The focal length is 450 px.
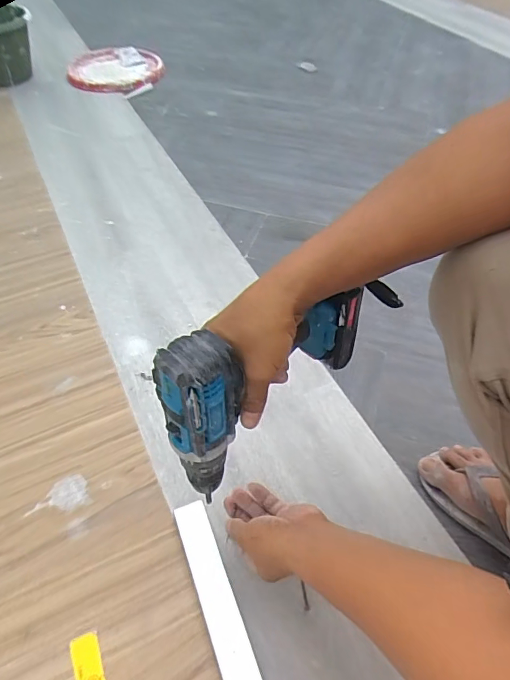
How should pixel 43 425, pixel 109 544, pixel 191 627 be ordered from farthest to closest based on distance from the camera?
pixel 43 425
pixel 109 544
pixel 191 627

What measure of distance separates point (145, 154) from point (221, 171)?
223 mm

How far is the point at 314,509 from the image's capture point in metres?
0.47

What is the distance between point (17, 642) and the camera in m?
0.50

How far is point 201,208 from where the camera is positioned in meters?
0.99

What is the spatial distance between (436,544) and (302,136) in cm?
99.8

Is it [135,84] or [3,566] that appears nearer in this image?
[3,566]

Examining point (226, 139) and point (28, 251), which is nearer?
point (28, 251)

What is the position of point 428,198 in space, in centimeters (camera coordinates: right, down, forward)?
(12.1, -9.9, 31.8)

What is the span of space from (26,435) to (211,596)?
0.35 m

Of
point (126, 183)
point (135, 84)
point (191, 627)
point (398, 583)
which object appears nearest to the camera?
point (398, 583)

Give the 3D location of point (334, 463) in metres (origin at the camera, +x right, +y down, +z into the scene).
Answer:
(0.111, 0.172, 0.633)

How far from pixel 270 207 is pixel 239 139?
0.32m

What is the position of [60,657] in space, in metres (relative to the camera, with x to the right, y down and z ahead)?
(-0.210, 0.344, 0.493)

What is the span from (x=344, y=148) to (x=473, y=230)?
91.7 cm

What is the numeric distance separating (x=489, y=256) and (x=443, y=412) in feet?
1.35

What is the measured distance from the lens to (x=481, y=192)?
313mm

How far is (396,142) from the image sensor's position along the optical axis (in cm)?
119.1

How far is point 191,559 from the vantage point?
539mm

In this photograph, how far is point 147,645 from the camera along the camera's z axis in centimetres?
50.0

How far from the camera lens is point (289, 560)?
42.6 centimetres

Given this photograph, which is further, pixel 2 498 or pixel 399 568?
pixel 2 498

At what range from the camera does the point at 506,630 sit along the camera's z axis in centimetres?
26.8
